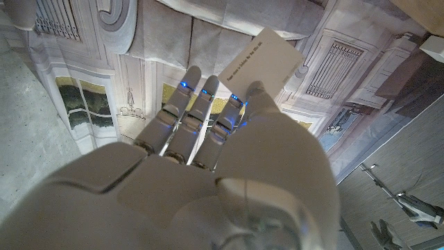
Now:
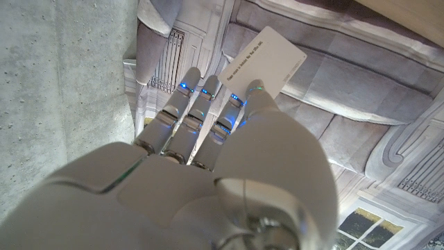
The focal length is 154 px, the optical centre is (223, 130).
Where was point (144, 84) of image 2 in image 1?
[29, 29]
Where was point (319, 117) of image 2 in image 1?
[240, 41]
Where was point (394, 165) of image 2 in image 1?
[302, 76]
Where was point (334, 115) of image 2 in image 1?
[252, 37]
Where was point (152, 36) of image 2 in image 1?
out of view
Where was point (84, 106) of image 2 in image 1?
out of view
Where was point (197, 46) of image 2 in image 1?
out of view
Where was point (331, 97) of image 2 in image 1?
[246, 18]
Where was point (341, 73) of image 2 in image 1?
out of view
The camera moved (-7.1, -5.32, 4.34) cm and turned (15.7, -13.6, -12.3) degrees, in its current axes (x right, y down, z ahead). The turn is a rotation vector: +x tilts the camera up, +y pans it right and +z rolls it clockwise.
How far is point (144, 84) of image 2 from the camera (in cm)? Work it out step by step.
Same point in image 1: (29, 29)
Lens distortion: small, but non-square pixels can throw off triangulation
Estimated depth: about 52.0 cm
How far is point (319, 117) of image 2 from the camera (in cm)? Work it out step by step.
Same point in image 1: (240, 41)
Lens distortion: small, but non-square pixels can throw off triangulation
Estimated depth: about 44.0 cm
